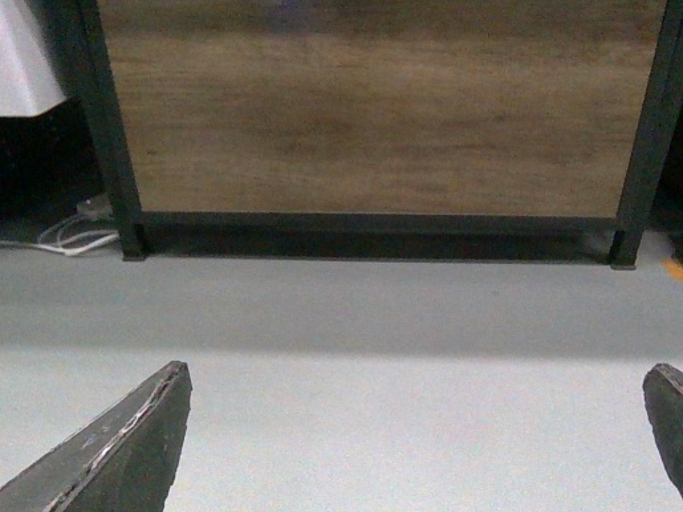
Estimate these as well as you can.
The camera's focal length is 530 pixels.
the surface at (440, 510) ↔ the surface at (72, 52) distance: 95.5 centimetres
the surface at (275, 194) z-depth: 106.0 centimetres
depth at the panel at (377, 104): 94.4 centimetres
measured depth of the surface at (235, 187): 106.2 centimetres
